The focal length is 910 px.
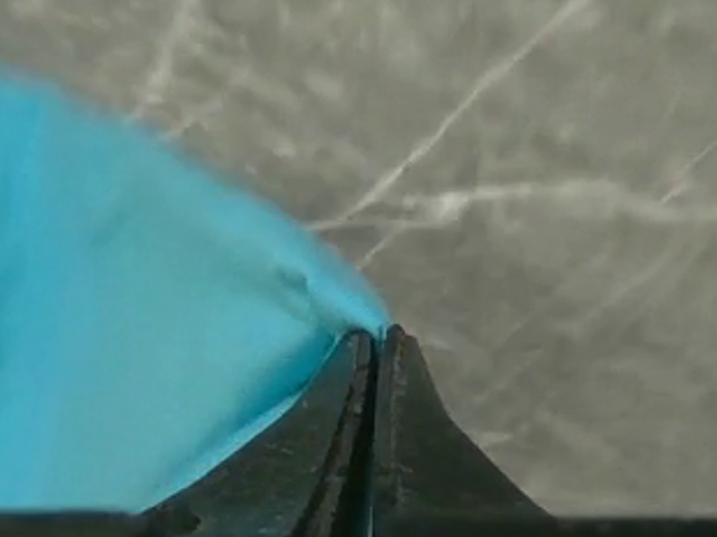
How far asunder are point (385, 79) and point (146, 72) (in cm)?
10.6

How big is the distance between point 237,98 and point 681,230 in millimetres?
212

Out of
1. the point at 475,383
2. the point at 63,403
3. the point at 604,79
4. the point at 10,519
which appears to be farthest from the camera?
the point at 604,79

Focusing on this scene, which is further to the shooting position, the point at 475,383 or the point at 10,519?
the point at 475,383

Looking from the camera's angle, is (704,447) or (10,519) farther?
(704,447)

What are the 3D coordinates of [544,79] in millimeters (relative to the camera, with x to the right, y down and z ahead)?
(88, -89, 421)

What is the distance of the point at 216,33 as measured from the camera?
0.413 m

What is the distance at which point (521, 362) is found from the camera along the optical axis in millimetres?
398

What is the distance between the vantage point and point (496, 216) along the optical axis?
0.408 m

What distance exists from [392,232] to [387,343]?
266 mm

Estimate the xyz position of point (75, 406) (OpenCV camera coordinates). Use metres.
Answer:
(-0.088, 0.043, 0.291)

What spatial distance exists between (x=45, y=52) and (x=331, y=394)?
0.340 meters

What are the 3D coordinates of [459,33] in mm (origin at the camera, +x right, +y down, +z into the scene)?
(47, -110, 422)

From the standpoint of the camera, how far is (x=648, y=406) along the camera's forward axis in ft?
1.310

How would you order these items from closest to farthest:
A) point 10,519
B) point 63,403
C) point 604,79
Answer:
1. point 10,519
2. point 63,403
3. point 604,79

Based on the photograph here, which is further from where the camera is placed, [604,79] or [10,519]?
[604,79]

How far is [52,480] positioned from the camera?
0.957 feet

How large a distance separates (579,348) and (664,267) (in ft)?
0.185

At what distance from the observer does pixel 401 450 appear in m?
0.095

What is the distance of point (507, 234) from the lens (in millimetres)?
407

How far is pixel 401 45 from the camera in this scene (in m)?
0.419

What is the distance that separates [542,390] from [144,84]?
22.1 centimetres

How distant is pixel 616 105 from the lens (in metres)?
0.422
